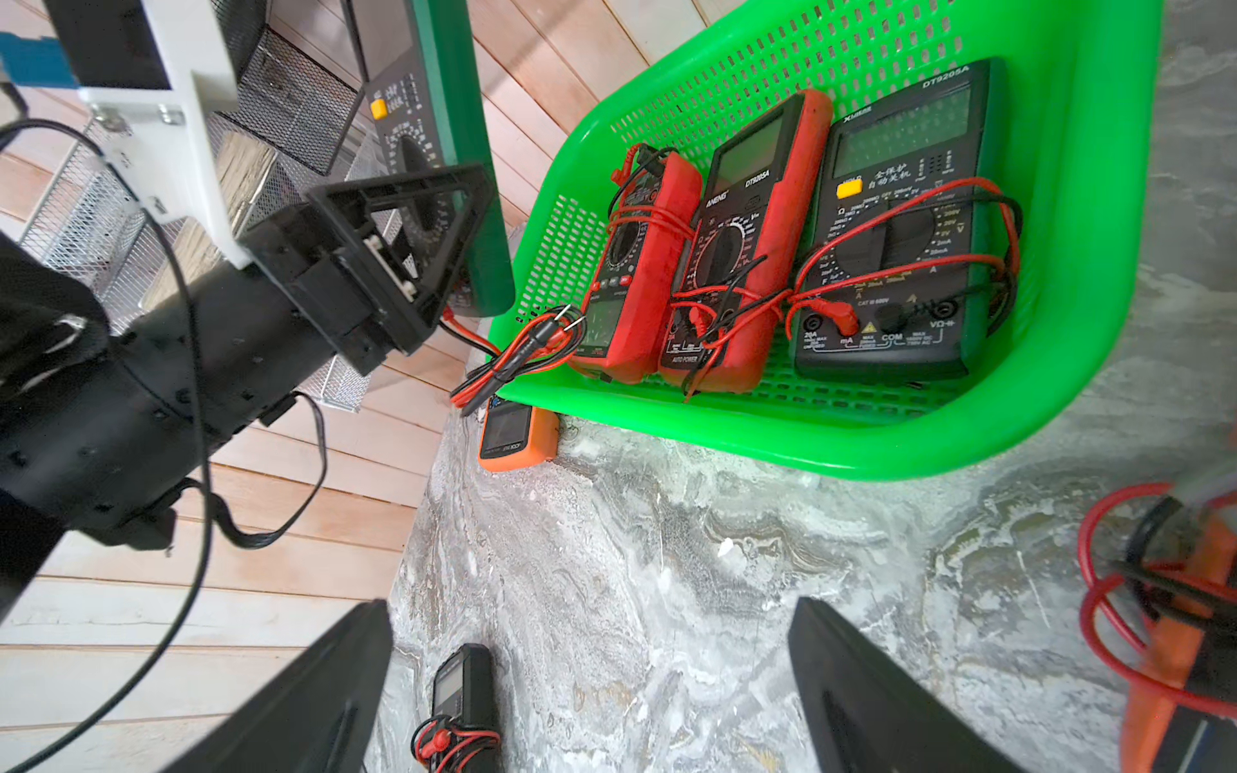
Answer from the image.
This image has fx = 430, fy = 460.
Input: Keeping the red clamp meter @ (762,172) where it is, which way must the green basket @ (1080,49) be moved to reach it, right or left?
Output: left
Input: From the camera's point of view, does the red clamp meter need to move closer or farther to get to the green basket @ (1080,49)?
Output: closer
Input: Does the dark multimeter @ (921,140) lie farther from the camera than the green basket @ (1080,49), or closer to it?
Output: farther
Input: If the camera stays put, does the dark multimeter need to go right or left to end up horizontally centred?
Output: left
